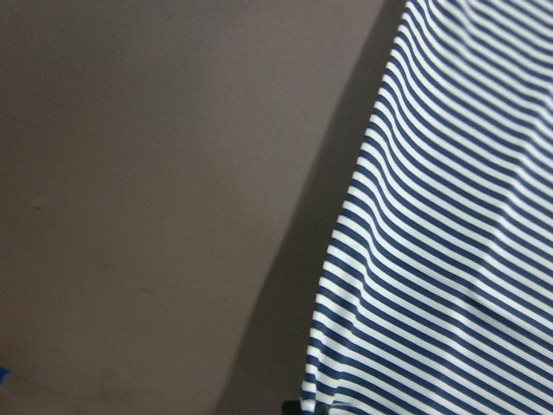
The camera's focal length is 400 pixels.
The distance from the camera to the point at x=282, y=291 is 7.4 in.
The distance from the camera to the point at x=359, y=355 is 7.1 in.
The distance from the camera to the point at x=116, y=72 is 7.4 in.
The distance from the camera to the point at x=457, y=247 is 7.7 in.
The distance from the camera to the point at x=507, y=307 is 7.6 in.
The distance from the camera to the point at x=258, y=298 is 7.3 in.
